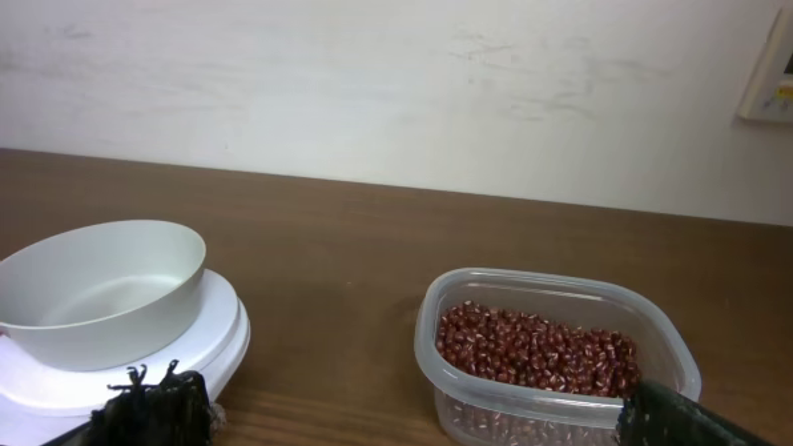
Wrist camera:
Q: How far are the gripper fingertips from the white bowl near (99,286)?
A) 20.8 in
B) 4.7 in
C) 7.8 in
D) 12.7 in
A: D)
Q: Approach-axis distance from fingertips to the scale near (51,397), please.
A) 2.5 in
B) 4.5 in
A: B)
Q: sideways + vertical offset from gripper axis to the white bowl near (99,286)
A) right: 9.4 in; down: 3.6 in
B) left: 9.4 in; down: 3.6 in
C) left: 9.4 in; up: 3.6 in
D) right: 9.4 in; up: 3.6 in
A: B)
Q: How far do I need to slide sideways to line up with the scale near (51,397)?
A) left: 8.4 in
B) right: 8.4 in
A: A)
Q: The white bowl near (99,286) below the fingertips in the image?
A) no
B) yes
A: A)
